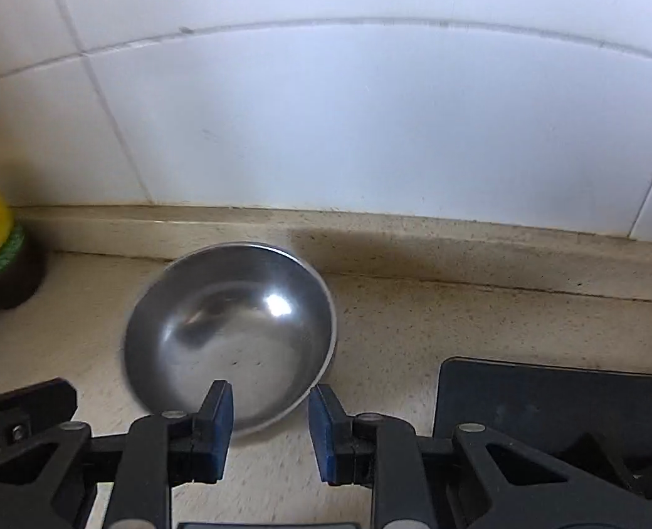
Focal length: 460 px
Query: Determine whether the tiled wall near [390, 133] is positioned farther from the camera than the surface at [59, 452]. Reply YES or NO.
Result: YES
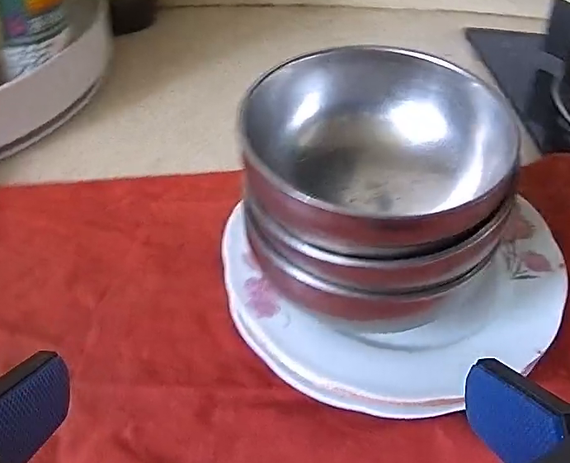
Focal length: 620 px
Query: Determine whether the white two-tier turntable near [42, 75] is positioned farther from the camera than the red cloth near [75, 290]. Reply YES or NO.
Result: YES
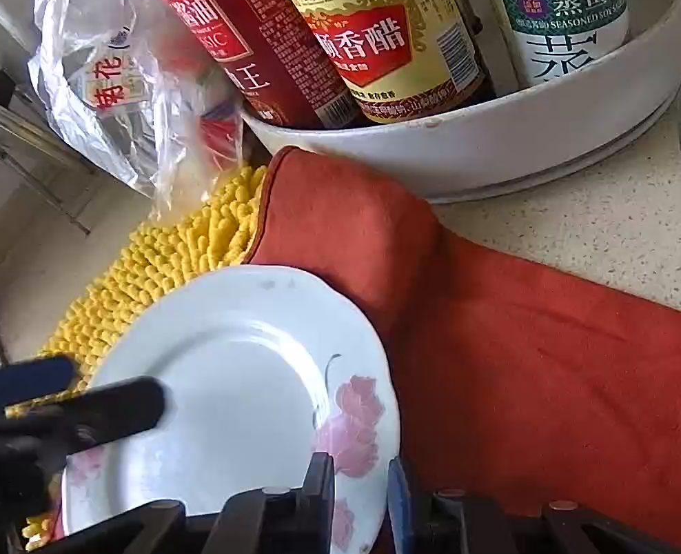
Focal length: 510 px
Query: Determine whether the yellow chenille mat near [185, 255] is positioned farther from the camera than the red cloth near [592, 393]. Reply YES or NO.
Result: YES
